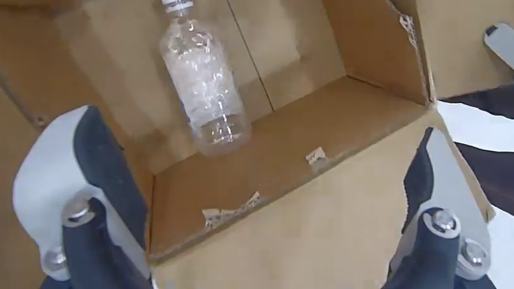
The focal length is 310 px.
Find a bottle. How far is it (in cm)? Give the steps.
Position in the image: (191, 51)
Edge pixels: (172, 80), (226, 59)
Apparent span = sqrt((226 - 172)^2 + (80 - 59)^2) = 58 px
Actual span: about 6.1 cm
Distance = focal length * actual span / apparent span = 310 * 6.1 / 58 = 32.6 cm
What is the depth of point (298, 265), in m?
0.266
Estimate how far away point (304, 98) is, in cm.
41.9
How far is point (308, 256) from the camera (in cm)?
26.8
